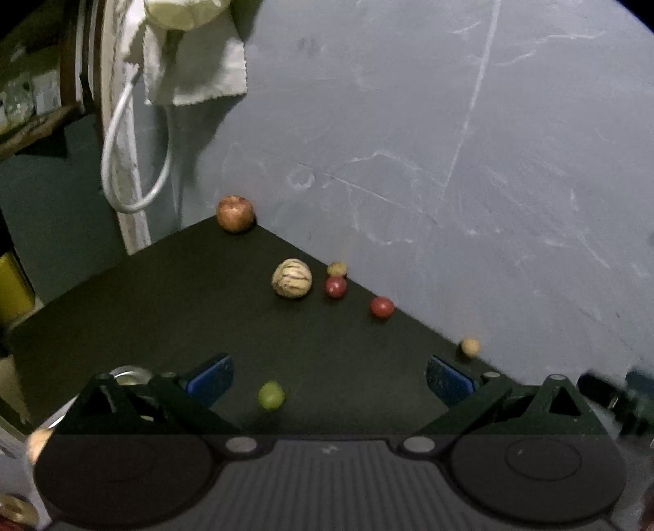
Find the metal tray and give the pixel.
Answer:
(128,374)

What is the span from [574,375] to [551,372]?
37 mm

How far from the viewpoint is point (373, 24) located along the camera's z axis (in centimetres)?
24.9

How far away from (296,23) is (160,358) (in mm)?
462

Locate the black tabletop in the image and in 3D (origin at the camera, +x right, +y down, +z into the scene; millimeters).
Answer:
(184, 310), at (-192, 35, 363)

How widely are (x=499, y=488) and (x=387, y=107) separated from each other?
0.358 metres

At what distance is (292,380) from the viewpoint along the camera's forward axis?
32.0 centimetres

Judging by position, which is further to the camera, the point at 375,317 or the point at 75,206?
the point at 75,206

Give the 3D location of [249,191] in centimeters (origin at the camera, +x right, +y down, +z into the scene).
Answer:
(-14.5, -16.3, 51.1)

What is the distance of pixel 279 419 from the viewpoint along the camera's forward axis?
283mm

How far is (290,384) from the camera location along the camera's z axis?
1.040 ft

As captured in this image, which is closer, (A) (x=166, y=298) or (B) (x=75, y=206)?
(A) (x=166, y=298)

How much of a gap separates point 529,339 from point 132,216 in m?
0.855

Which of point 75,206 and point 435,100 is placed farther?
point 75,206

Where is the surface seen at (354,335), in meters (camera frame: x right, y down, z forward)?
(0.031, 0.067, 0.383)

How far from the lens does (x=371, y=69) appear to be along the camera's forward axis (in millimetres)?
285

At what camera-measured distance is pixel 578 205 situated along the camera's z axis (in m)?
0.225

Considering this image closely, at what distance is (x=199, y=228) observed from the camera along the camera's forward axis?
0.497m

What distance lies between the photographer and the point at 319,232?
46.2 cm
